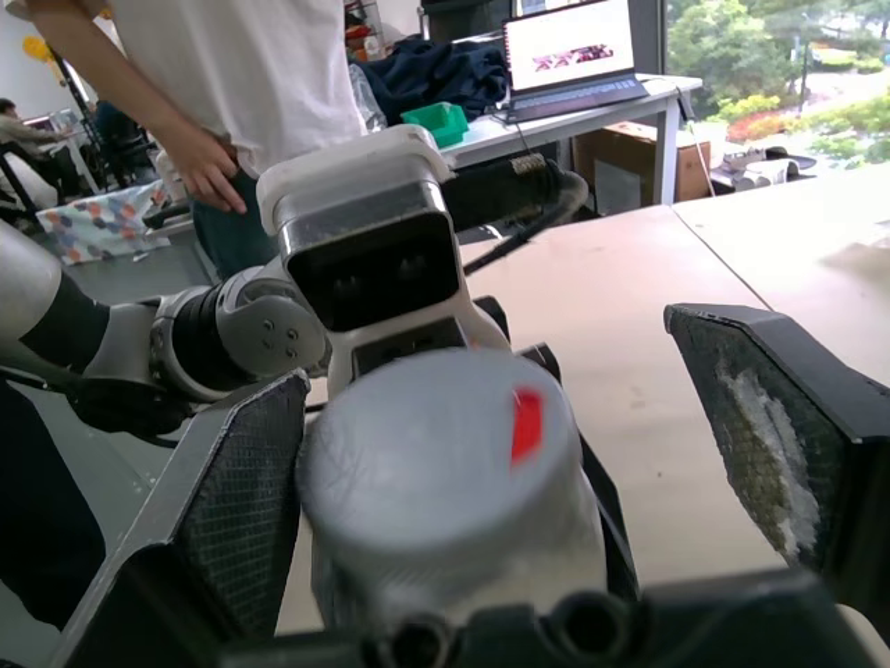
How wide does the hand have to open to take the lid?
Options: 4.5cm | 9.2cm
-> 4.5cm
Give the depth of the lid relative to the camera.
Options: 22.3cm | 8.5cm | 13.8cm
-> 8.5cm
